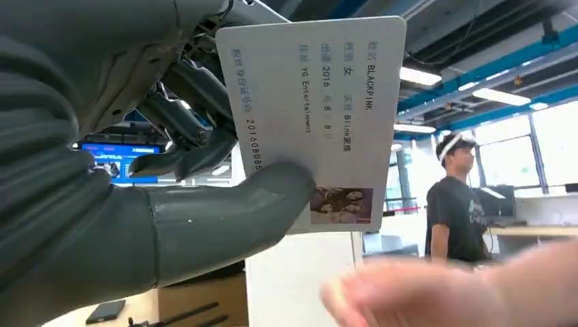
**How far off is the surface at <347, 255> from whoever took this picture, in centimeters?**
47.5 centimeters

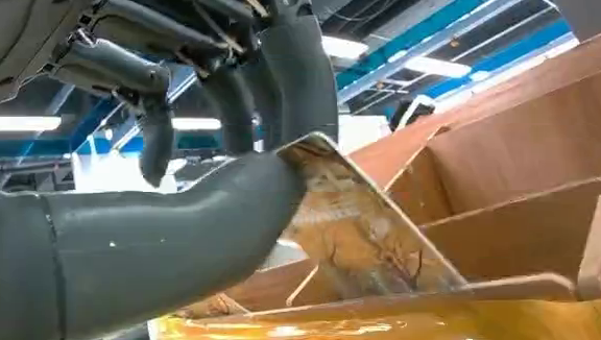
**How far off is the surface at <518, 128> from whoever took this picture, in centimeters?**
21.8 centimeters

